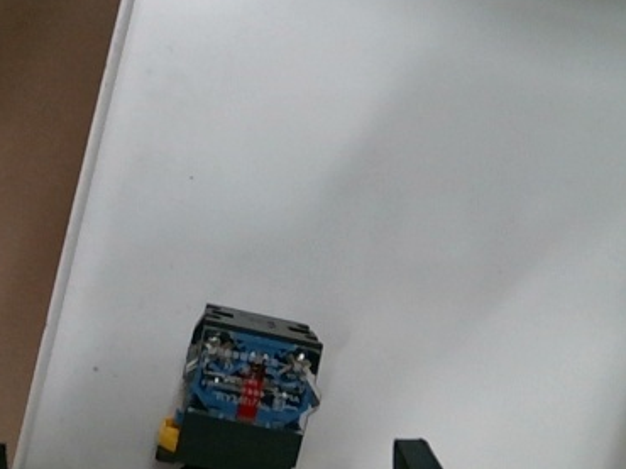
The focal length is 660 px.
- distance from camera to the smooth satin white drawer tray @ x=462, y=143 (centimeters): 21
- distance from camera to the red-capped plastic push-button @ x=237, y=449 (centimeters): 18
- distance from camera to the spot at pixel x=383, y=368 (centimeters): 21
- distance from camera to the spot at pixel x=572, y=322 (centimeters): 22
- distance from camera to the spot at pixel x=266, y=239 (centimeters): 20
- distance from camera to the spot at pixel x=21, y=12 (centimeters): 20
